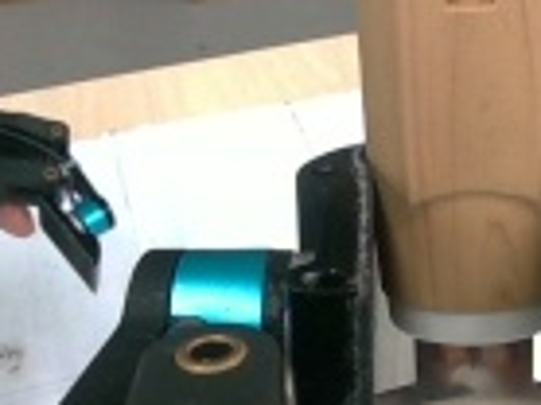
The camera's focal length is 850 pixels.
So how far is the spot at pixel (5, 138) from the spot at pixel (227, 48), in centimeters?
Approx. 158.3 centimeters.
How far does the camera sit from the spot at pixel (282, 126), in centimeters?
Approx. 60.5 centimeters.
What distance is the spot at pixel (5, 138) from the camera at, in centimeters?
Approx. 36.6 centimeters.
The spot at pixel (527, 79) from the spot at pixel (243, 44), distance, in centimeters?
Approx. 186.4 centimeters.
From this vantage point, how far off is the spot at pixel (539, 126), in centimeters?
Approx. 9.4 centimeters.
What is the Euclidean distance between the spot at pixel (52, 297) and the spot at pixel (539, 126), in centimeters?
Approx. 44.4 centimeters.
